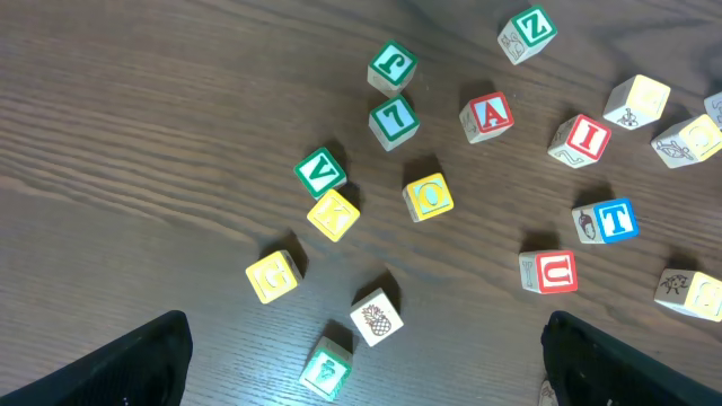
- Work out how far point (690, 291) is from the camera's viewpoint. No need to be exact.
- 28 cm.
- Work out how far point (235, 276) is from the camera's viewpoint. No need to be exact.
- 30 cm.
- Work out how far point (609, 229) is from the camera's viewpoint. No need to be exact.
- 28 cm.
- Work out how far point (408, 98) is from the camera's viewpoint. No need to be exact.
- 32 cm.
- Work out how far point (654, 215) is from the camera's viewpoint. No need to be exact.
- 31 cm.
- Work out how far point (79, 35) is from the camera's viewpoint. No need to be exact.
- 32 cm.
